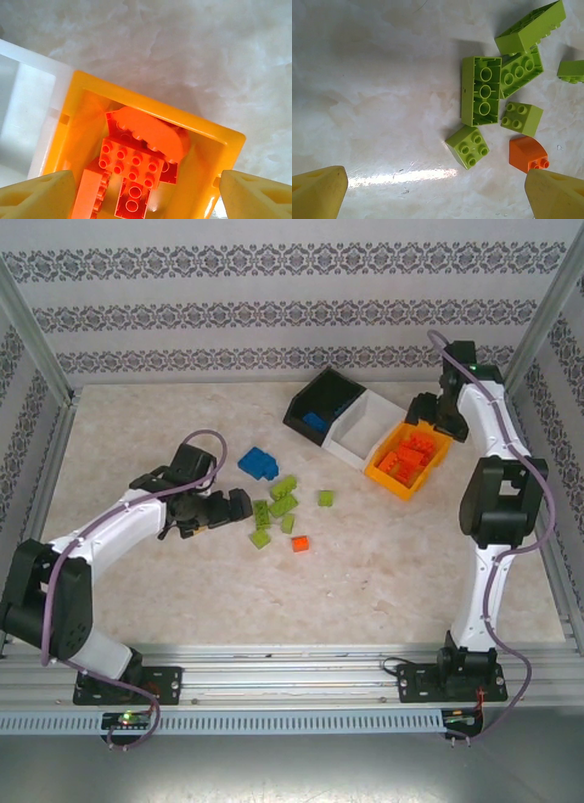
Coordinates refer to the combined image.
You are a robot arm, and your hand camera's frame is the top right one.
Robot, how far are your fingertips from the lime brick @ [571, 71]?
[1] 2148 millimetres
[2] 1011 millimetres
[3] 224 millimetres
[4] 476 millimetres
3
